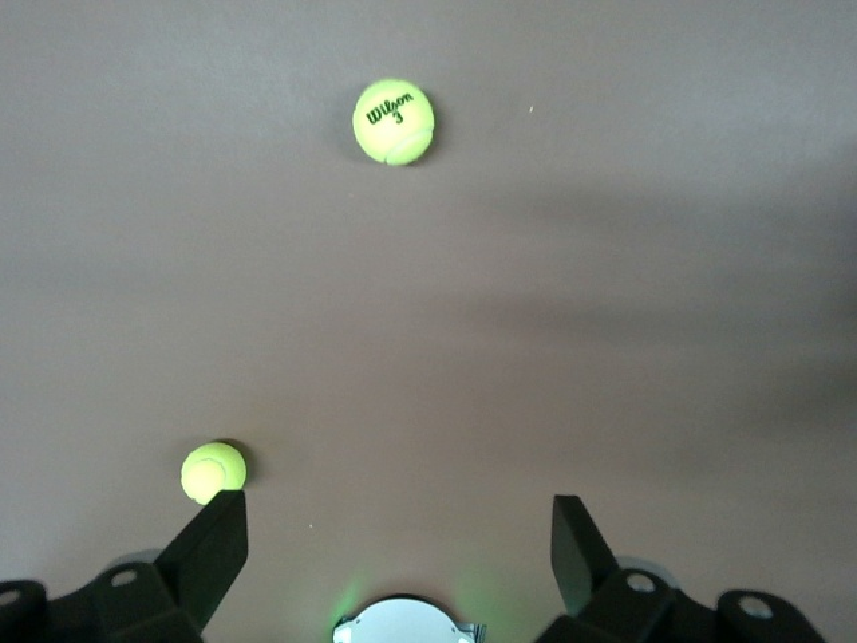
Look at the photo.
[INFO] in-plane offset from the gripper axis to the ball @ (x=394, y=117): 2 centimetres to the left, then 21 centimetres up
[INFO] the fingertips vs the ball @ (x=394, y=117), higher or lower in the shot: lower
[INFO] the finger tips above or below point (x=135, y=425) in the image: below
